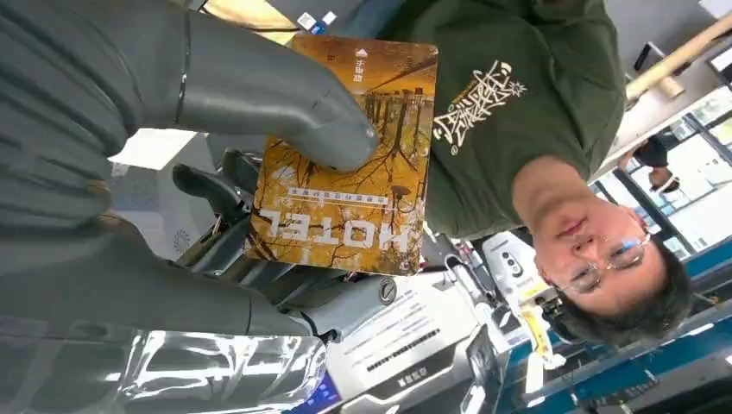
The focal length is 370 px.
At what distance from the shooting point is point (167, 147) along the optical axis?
0.57 meters

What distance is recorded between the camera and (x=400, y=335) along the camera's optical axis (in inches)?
238.07

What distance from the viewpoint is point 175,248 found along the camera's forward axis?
4.683 feet

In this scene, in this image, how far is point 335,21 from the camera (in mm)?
519

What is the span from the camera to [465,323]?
6.05 metres

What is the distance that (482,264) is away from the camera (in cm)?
201.9

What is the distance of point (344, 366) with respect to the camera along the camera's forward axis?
19.016 ft

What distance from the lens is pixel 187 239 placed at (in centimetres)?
139.1

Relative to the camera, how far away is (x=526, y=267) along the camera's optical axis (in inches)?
71.06

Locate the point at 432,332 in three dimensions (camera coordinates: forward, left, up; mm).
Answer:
(6057, -1049, -1994)
